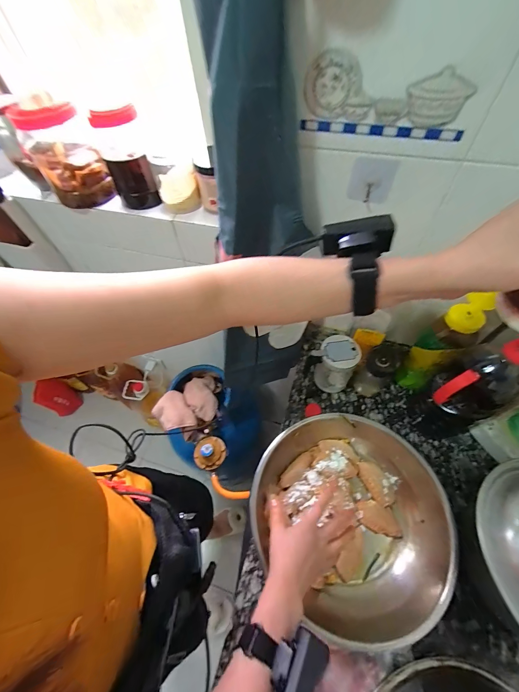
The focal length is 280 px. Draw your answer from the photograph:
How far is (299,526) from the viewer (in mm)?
413

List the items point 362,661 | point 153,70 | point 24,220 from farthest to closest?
point 24,220, point 153,70, point 362,661

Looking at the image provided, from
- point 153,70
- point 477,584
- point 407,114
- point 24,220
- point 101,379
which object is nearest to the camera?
point 407,114

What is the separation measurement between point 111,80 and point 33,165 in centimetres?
31.2

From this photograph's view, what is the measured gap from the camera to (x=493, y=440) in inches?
22.42

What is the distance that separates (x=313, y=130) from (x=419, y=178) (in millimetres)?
156

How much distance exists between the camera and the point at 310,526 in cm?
41.5

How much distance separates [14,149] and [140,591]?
0.850 metres

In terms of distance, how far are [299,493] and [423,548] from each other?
21.1cm

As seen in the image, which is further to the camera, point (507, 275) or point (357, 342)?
point (357, 342)

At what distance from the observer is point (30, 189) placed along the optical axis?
657 mm

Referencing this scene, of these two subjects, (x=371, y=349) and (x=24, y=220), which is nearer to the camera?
(x=371, y=349)

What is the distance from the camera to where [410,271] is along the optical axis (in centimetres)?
24.2

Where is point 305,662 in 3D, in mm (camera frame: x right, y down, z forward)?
(49, 336, 294)

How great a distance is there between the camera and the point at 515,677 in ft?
1.298

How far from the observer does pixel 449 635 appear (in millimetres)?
418

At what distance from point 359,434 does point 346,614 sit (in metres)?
0.266

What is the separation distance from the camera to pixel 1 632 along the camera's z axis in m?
0.166

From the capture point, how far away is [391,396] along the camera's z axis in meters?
0.634

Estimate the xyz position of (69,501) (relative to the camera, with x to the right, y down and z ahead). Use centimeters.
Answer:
(-15.2, 12.5, 22.3)

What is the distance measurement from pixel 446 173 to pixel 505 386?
0.317 meters

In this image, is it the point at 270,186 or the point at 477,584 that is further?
the point at 477,584

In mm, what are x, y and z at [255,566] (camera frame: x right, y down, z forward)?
(-7, 375, 470)
